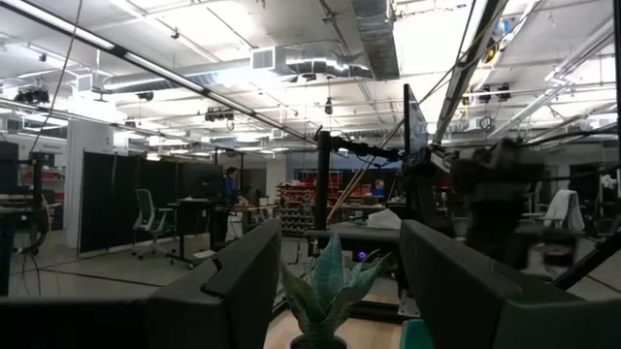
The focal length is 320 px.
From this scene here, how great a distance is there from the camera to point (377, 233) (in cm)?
107.3

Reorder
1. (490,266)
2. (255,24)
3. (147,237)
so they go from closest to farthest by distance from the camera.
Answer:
(490,266) < (255,24) < (147,237)

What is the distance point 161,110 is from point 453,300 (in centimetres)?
600.7

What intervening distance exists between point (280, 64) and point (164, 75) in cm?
150.3

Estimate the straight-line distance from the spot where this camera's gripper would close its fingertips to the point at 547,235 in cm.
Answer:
45.1

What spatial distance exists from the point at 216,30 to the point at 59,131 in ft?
10.187

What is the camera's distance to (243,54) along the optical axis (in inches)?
152.80

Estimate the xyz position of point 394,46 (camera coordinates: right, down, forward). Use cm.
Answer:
(82.0, -133.0, 316.2)

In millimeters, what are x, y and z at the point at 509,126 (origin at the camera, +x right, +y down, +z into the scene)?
(3114, -810, 4937)

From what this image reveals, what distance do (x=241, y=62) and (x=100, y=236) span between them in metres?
2.934

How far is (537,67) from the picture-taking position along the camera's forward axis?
4.033 meters

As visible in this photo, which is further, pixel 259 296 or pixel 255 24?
pixel 255 24

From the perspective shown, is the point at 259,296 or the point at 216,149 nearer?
the point at 259,296

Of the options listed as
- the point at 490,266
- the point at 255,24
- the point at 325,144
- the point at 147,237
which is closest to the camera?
the point at 490,266

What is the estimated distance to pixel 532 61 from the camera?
3.862 m

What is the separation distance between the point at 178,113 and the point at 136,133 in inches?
30.24

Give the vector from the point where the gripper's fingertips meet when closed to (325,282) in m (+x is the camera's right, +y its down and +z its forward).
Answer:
(0.010, 0.150, 0.395)

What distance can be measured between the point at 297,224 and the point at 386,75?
96.72 inches

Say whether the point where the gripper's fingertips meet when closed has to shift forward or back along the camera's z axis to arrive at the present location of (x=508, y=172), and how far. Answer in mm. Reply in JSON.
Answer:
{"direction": "forward", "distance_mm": 295}

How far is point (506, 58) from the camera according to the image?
3829 mm

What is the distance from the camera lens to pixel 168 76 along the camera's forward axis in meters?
3.895

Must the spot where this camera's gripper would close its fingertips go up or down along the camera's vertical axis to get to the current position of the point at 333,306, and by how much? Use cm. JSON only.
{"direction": "down", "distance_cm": 16.4}

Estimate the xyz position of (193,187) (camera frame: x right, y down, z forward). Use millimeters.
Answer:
(-1779, 149, 4661)

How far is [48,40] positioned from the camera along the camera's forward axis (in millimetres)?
3522

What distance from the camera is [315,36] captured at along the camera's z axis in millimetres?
3537

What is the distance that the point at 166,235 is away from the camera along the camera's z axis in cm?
440.6

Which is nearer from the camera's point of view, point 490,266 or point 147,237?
point 490,266
